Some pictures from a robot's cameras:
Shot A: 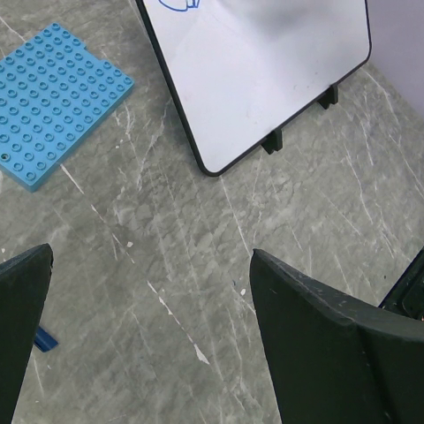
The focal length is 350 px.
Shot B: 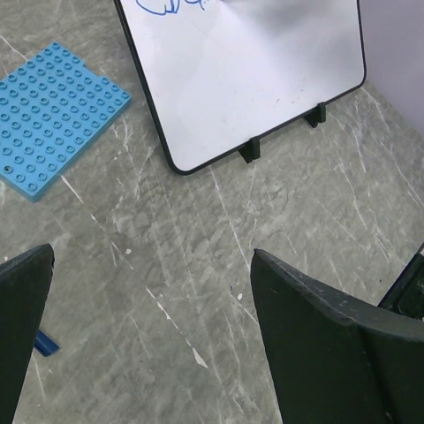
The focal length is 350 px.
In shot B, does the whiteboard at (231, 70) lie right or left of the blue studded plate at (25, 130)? right
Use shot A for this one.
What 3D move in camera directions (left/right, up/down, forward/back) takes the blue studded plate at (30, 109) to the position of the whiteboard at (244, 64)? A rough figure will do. right by 24 centimetres, up by 7 centimetres, forward by 4 centimetres
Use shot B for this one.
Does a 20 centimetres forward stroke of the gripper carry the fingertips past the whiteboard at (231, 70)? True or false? false
